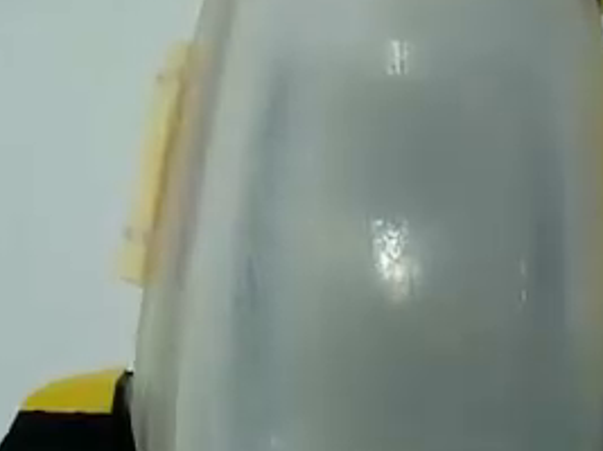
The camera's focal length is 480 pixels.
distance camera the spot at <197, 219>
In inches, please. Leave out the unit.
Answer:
3.7
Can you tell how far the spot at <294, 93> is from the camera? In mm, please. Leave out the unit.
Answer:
96
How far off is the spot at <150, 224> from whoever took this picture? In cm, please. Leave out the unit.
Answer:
9.7
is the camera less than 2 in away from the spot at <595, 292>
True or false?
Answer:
False
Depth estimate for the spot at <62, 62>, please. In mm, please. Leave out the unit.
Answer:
224
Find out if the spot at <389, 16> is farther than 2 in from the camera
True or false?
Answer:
True
